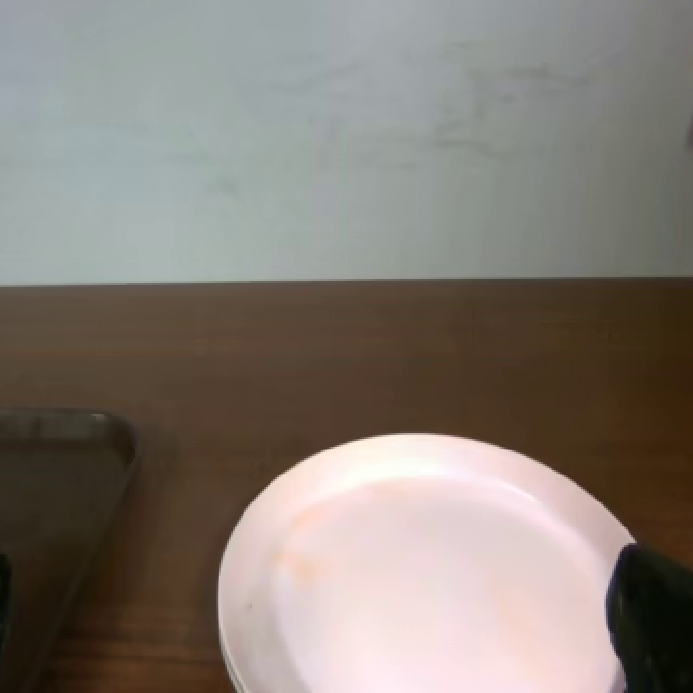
Horizontally speaking, is the plate located at (420, 557) right of the tool tip?
Answer:
yes
What is the depth gap between the gripper fingertips and the plate located at (420, 557), along the approach direction only? No need to be exact.
Answer:
0.17 meters
